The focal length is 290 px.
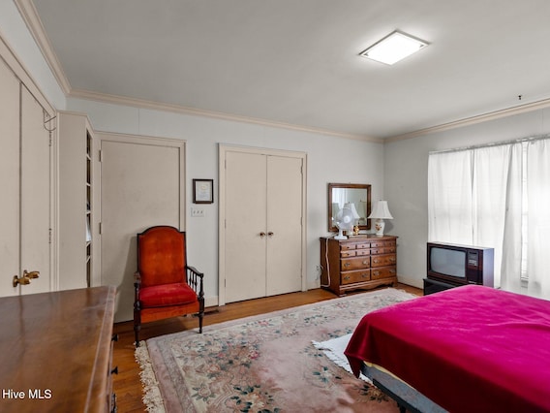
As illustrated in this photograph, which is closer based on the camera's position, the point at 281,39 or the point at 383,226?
the point at 281,39

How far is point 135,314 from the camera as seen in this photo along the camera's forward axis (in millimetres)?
2812

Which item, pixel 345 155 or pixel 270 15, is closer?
pixel 270 15

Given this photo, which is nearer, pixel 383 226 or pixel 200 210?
pixel 200 210

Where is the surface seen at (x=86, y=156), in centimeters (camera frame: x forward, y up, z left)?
(256, 44, 165)

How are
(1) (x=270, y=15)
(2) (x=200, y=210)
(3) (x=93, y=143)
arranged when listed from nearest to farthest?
(1) (x=270, y=15), (3) (x=93, y=143), (2) (x=200, y=210)

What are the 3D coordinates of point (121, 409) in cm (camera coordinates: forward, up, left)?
(195, -135, 102)

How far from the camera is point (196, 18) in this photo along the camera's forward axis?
195cm

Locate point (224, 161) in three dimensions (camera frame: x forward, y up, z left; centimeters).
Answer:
(398, 61, 69)

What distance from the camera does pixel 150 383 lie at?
2226 millimetres

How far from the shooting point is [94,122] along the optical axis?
3248 mm

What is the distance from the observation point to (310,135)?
187 inches

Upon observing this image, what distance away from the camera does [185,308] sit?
2.98 metres

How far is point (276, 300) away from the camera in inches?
166

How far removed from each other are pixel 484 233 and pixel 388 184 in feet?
5.90

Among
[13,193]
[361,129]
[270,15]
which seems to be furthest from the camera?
[361,129]

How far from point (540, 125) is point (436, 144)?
1289mm

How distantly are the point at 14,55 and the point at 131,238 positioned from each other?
225cm

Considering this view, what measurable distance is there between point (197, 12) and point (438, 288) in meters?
4.19

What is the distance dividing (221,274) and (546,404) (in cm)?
330

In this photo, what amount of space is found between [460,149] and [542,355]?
3436 millimetres

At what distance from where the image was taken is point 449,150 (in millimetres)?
4381

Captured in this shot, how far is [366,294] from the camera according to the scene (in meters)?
4.45
